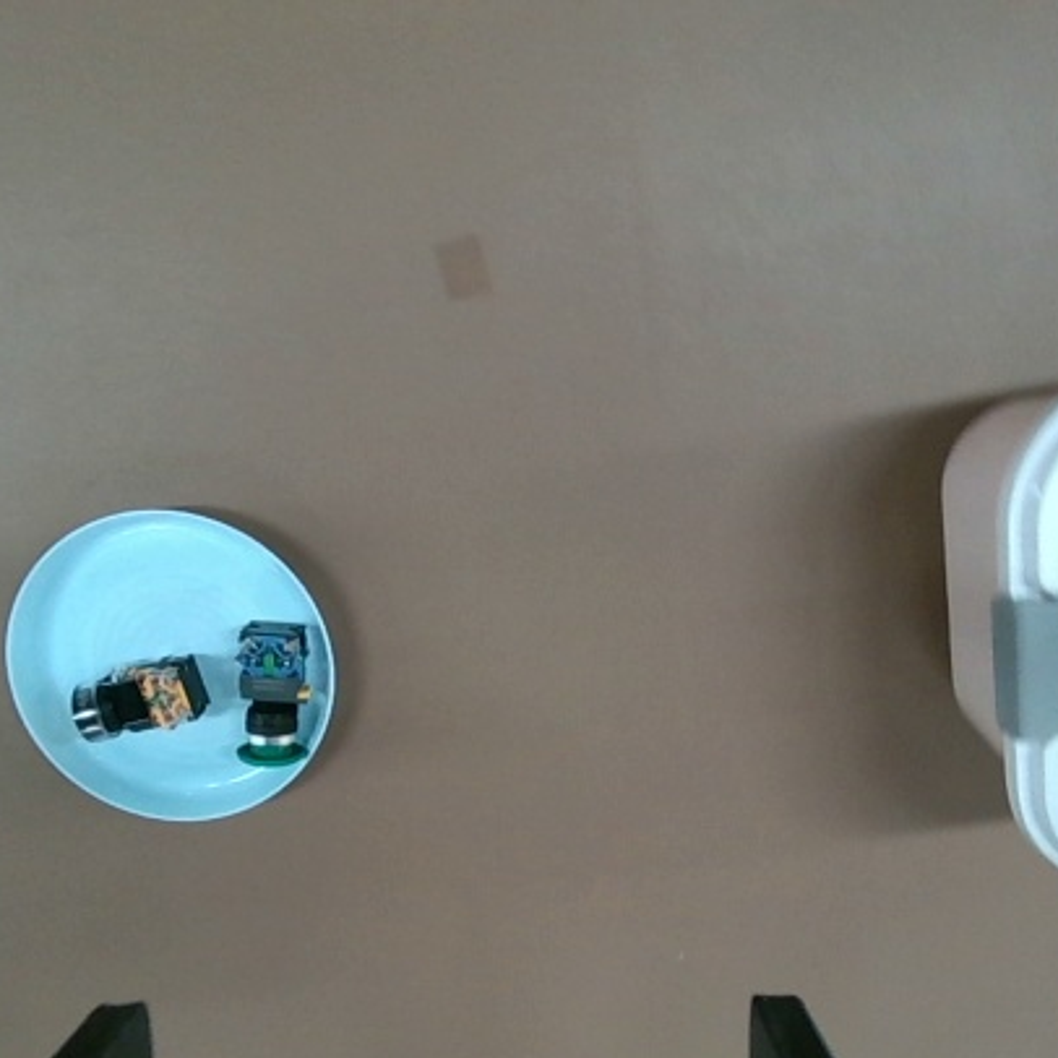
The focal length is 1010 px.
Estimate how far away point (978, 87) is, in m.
0.511
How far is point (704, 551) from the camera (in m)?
0.574
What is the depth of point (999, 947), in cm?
64.4
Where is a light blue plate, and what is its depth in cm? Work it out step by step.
Pixel: (139, 585)
Edges: (6, 665), (332, 665)
Span in pixels = 332 - 6 = 326 px
Real span ≈ 18.6 cm
Depth = focal length × real span / span in pixels = 1010 × 18.6 / 326 = 57.6 cm
